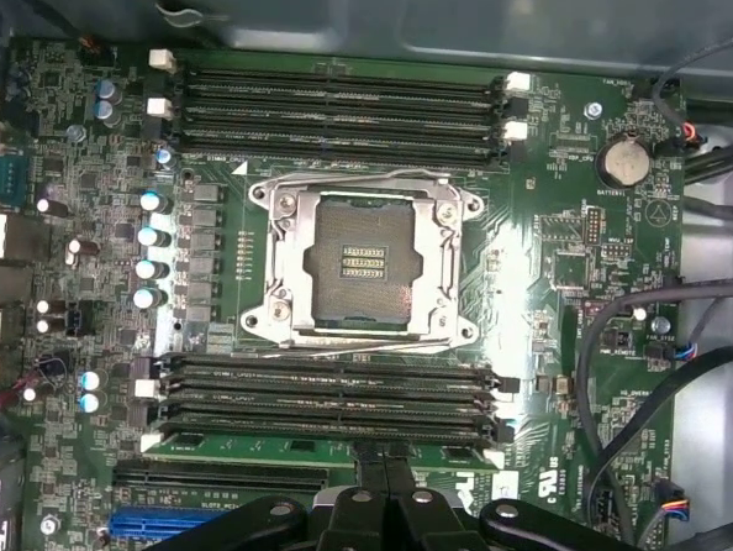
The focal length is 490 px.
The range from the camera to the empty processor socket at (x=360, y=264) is 21 cm.
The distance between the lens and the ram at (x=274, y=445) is 20 cm.
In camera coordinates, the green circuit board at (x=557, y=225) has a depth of 22 cm.
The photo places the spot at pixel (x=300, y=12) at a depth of 19 cm.
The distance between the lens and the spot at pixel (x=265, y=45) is 21 cm.
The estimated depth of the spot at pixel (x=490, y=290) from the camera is 22 cm.
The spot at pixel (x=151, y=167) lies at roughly 21 cm from the camera.
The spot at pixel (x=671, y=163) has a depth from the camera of 22 cm.
